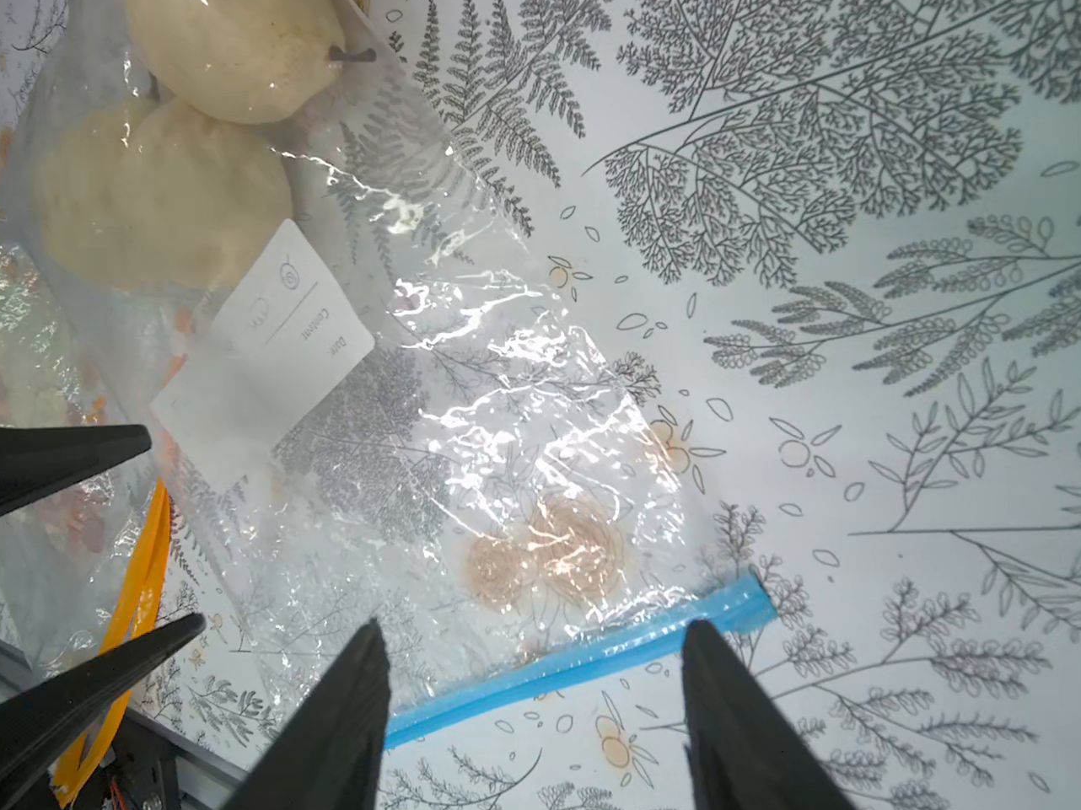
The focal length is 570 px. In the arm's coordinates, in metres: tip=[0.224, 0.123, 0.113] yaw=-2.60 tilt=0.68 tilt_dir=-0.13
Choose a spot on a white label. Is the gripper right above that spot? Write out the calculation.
White label: pixel (285, 341)
Where the gripper would land: (703, 479)
Gap right in the image ≈ -0.213 m
Gap up in the image ≈ 0.031 m
Image right, in the arm's axes = (cos(yaw), sin(yaw)) = (cos(-2.60), sin(-2.60)) = (-0.857, -0.516)
Image up, in the arm's axes = (-sin(yaw), cos(yaw)) = (0.516, -0.857)
Move = gap right × image right + gap up × image up = -0.213 × (-0.857, -0.516) + 0.031 × (0.516, -0.857) = (0.199, 0.083) m
Target = tip + move = (0.224, 0.123) + (0.199, 0.083) = (0.423, 0.206) m
Distance to move = √(0.199² + 0.083²) = 0.216 m
Lined up (within 0.02 m)? 0.216 ≥ 0.02, so no
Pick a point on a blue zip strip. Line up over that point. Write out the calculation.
Blue zip strip: pixel (734, 608)
Where the gripper would land: (703, 479)
Gap right in the image ≈ 0.011 m
Gap up in the image ≈ -0.037 m
Image right, in the arm's axes = (cos(yaw), sin(yaw)) = (cos(-2.60), sin(-2.60)) = (-0.857, -0.516)
Image up, in the arm's axes = (-sin(yaw), cos(yaw)) = (0.516, -0.857)
Move = gap right × image right + gap up × image up = 0.011 × (-0.857, -0.516) + (-0.037) × (0.516, -0.857) = (-0.029, 0.026) m
Target = tip + move = (0.224, 0.123) + (-0.029, 0.026) = (0.195, 0.149) m
Distance to move = √((-0.029)² + 0.026²) = 0.039 m
Lined up before moving (within 0.02 m)? 0.039 ≥ 0.02, so no
